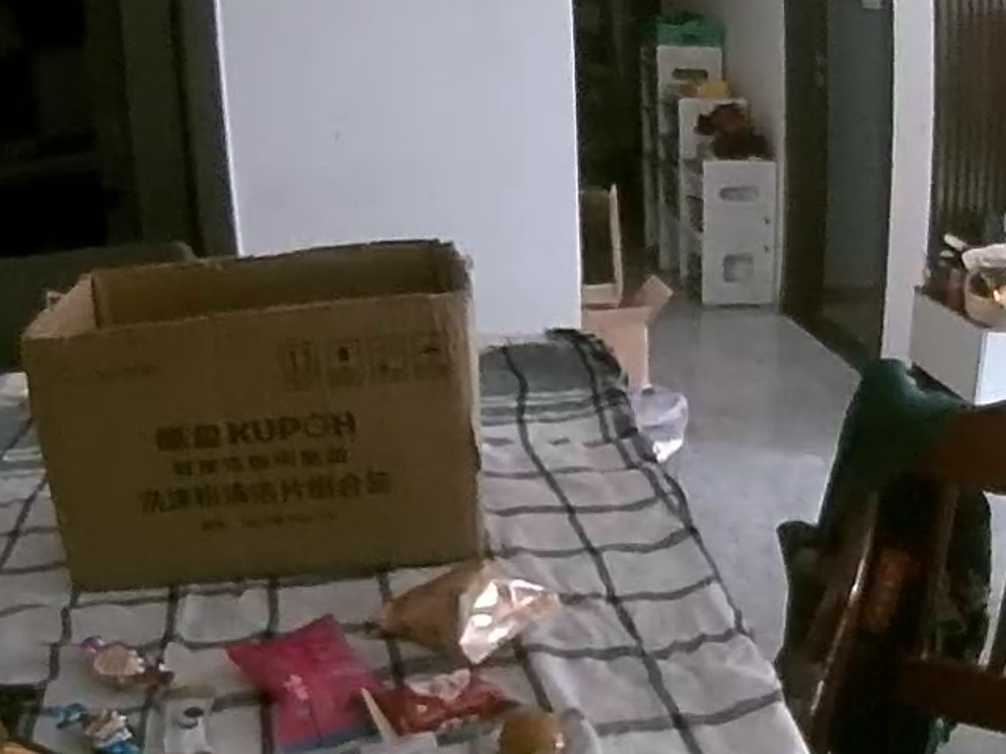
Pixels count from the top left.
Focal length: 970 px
(1) the brown cardboard box at <235, 419> how wide
I need it in cm. Number only.
Solution: 22.6
